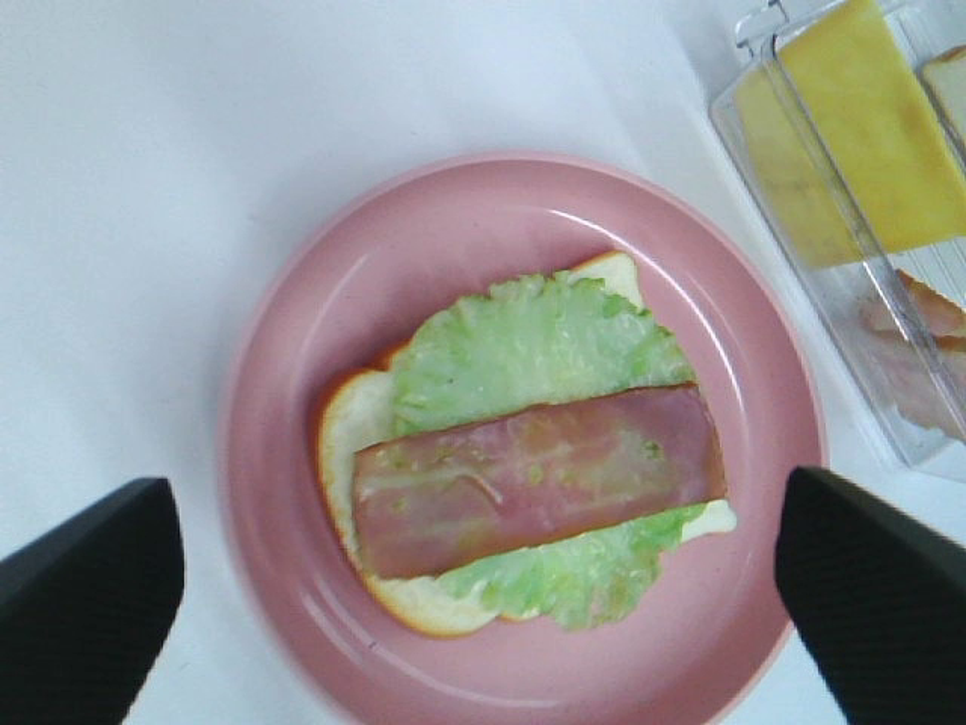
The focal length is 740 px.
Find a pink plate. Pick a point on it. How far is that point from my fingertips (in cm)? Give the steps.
Where the fingertips would meet: pixel (479, 525), depth ≈ 12.1 cm
Pink plate: pixel (455, 227), depth ≈ 27.0 cm
Ahead = object depth − fingertip depth = 27.0 − 12.1 = 14.9 cm
Right of the fingertips ≈ -0.9 cm
Down from the fingertips ≈ -6.9 cm
Total distance = √(ahead² + right² + down²) = √(14.9² + (-0.9)² + (-6.9)²) = 16.4 cm
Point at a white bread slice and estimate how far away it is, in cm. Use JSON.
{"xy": [356, 414], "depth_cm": 23.9}
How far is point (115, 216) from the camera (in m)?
0.25
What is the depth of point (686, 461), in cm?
25.5
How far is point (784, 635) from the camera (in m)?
0.26
